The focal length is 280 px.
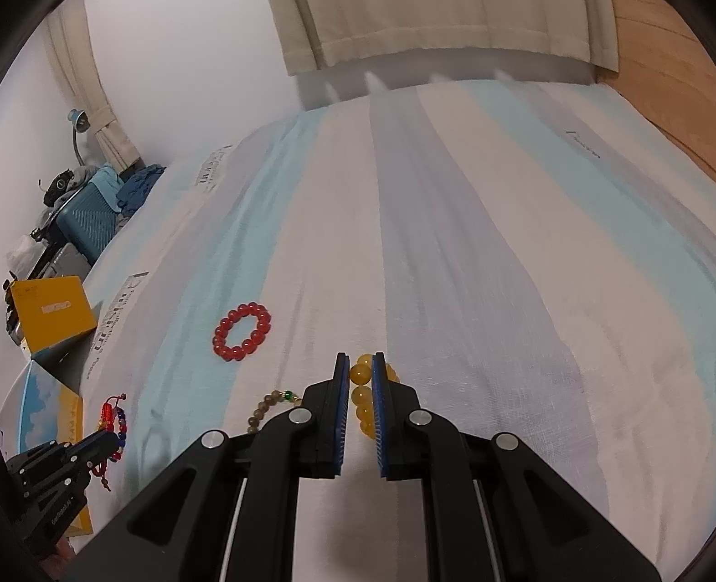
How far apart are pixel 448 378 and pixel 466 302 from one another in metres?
0.075

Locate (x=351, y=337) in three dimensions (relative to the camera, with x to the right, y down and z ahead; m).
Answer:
(-0.006, 0.040, 0.242)

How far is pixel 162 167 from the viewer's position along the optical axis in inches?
36.72

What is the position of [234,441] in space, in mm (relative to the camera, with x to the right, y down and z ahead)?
(-35, 42, 65)

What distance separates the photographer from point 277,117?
87.5cm

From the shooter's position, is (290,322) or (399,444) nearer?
(399,444)

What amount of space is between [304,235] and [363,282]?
137mm

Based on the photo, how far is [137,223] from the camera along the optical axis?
72.5 cm

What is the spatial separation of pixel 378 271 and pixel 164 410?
279 millimetres

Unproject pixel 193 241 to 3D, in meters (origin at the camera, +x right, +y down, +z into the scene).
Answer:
(-0.319, -0.096, 0.472)

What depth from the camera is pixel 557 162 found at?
0.371 metres

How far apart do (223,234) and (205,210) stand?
18.5cm

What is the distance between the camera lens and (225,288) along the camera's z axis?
0.343 metres

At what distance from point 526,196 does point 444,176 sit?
0.132m

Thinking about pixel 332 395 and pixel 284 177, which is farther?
pixel 284 177

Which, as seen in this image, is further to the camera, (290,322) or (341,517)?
(290,322)

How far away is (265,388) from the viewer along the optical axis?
0.225 m

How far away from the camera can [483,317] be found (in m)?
0.220

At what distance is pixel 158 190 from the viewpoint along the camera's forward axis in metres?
0.818

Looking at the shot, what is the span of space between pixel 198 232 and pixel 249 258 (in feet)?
0.710

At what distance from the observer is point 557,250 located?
0.809 feet

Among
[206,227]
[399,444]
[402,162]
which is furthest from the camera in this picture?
[206,227]

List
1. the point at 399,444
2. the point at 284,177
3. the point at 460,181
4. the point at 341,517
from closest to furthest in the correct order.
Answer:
the point at 399,444 < the point at 341,517 < the point at 460,181 < the point at 284,177
